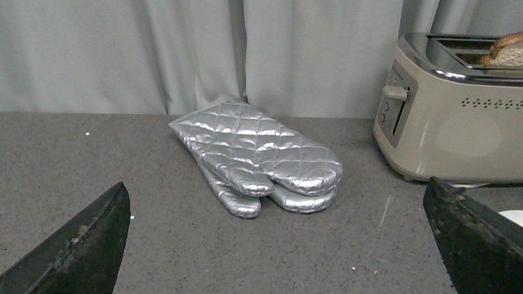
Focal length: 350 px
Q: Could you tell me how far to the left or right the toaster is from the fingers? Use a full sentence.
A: The left/right gap between the gripper fingers and the toaster measures 10.4 in to the right.
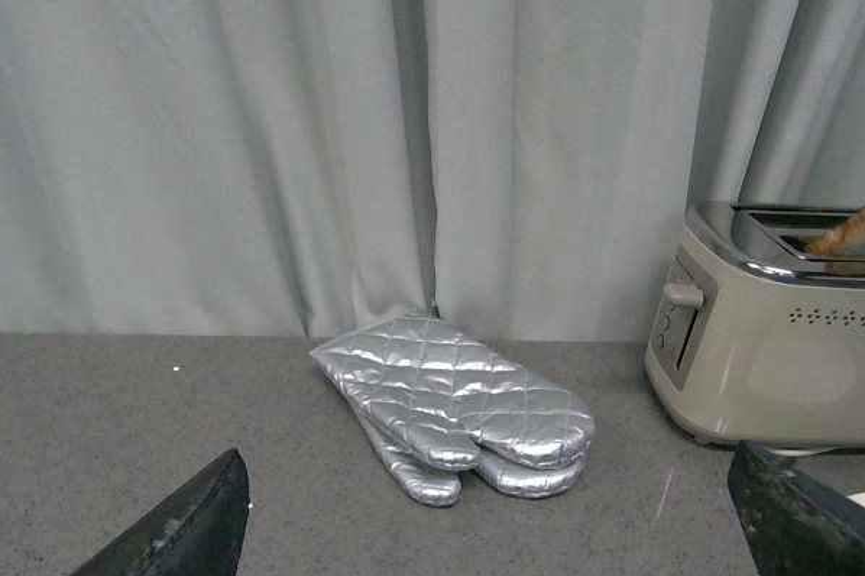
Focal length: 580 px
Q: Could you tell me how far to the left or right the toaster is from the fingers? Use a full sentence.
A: The left/right gap between the gripper fingers and the toaster measures 10.3 in to the right.
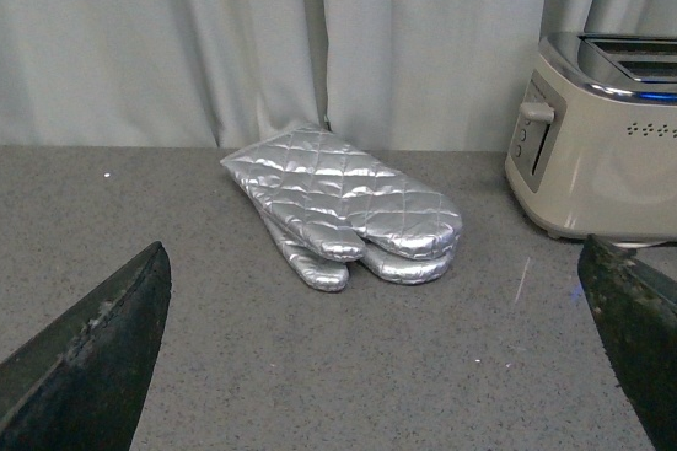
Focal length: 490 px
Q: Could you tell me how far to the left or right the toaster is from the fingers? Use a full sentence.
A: The left/right gap between the gripper fingers and the toaster measures 10.3 in to the right.
